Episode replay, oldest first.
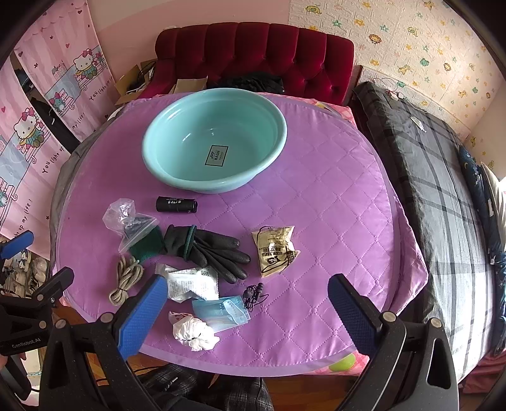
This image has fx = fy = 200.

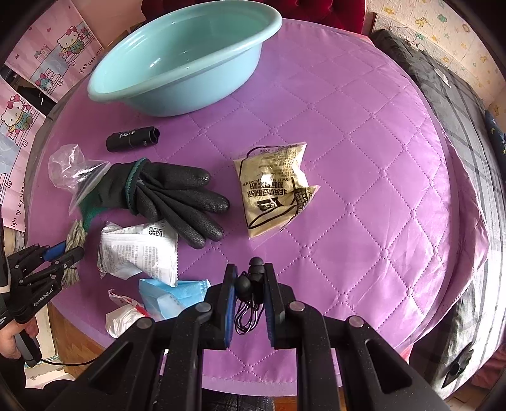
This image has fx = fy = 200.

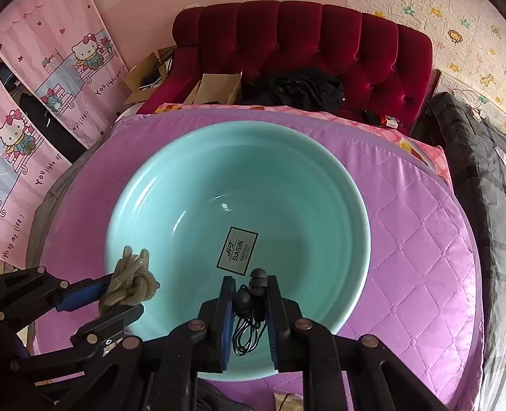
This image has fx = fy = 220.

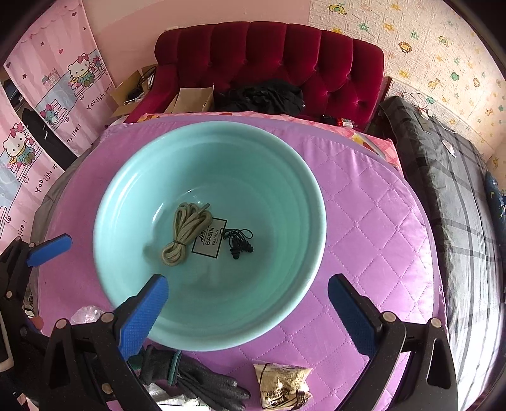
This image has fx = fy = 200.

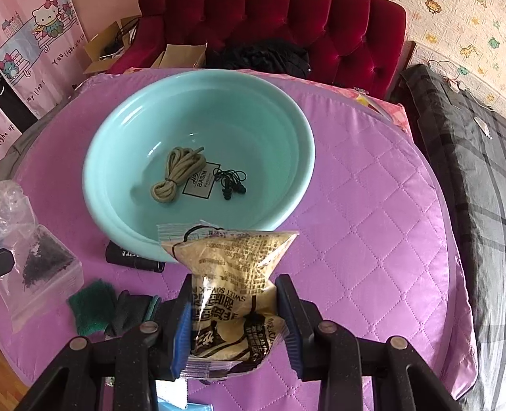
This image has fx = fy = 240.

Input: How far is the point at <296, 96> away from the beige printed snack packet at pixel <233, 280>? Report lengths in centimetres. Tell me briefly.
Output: Best guess: 41.1 centimetres.
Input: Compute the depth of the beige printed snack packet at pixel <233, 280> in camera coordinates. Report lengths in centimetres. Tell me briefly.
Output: About 10.4 centimetres.
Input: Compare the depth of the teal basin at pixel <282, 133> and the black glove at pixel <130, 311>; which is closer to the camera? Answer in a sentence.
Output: The black glove is closer.
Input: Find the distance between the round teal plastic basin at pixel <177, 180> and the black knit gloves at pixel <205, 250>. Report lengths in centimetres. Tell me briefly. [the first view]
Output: Straight line: 11.8 centimetres.
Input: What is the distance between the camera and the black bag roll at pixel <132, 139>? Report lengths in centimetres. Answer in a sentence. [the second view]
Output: The camera is 19.9 centimetres from the black bag roll at pixel <132, 139>.
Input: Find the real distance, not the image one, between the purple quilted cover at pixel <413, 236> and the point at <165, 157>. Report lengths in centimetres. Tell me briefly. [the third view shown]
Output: Around 35.2 centimetres.
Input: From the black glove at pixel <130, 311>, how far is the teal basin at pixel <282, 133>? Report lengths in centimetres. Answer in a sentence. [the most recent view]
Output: They're about 27.7 centimetres apart.
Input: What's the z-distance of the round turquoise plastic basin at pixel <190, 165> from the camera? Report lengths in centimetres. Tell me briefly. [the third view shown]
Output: Depth: 27.2 centimetres.
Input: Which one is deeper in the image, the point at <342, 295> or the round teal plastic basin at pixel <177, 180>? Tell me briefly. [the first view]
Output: Probably the round teal plastic basin at pixel <177, 180>.
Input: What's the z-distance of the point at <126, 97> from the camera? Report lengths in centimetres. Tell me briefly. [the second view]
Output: 12.4 centimetres, roughly.
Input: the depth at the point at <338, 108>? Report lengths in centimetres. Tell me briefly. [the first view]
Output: 52.0 centimetres from the camera.
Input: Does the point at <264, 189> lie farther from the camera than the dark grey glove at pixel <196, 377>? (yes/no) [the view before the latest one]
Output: yes
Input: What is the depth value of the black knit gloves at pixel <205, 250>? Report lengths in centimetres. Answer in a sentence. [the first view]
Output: The depth is 30.4 centimetres.
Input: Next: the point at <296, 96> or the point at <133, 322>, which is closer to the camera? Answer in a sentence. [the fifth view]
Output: The point at <133, 322> is nearer.
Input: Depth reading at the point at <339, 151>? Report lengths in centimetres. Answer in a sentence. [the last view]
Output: The camera is 36.6 centimetres from the point at <339, 151>.
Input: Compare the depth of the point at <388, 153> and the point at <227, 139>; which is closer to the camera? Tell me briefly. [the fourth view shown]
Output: The point at <227, 139>, by the look of it.
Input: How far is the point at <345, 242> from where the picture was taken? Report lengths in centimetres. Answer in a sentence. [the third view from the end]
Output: I'd say 19.0 centimetres.
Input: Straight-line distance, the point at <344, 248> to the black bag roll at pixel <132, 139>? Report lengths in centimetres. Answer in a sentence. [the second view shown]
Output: It's about 27.1 centimetres.
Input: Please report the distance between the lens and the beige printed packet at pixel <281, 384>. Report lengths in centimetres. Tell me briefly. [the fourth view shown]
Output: Looks like 17.2 centimetres.
